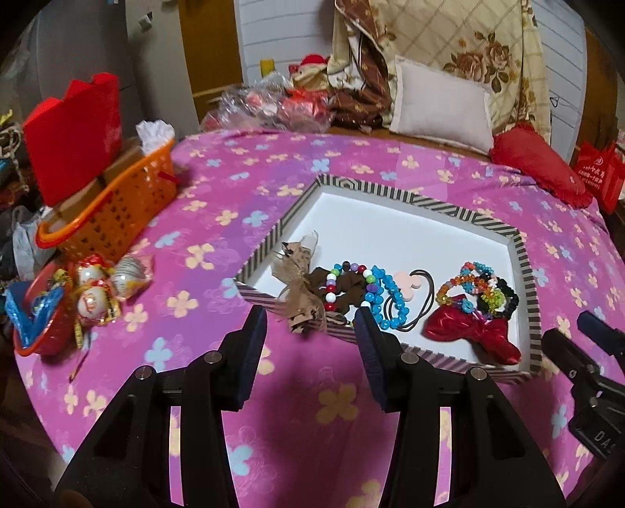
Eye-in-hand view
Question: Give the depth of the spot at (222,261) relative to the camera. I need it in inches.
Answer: 11.7in

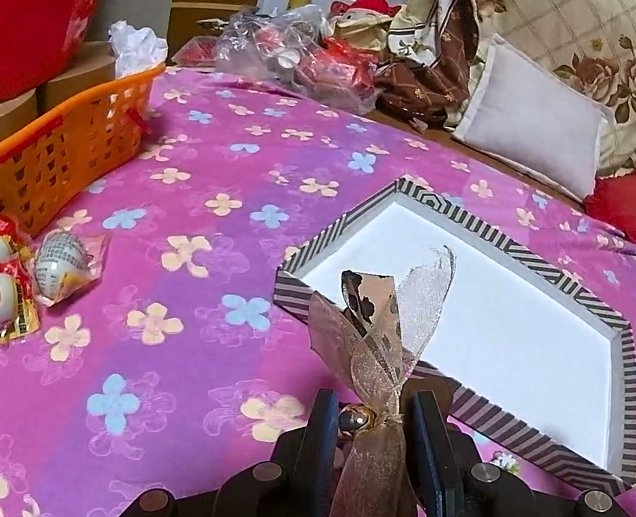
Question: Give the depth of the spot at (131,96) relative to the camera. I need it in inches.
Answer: 14.3in

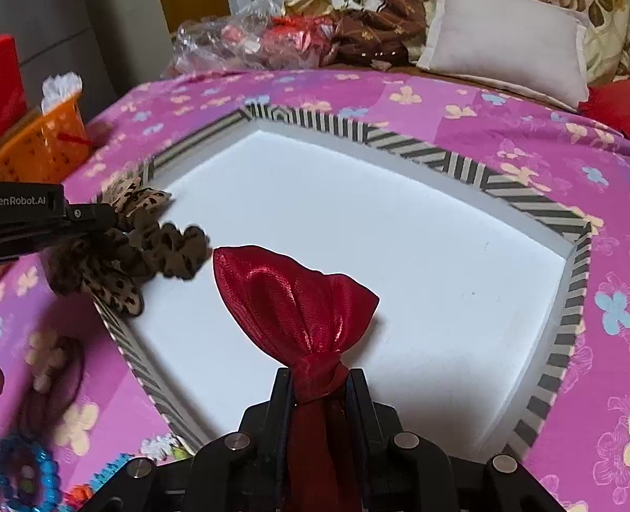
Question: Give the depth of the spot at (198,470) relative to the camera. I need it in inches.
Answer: 2.3in

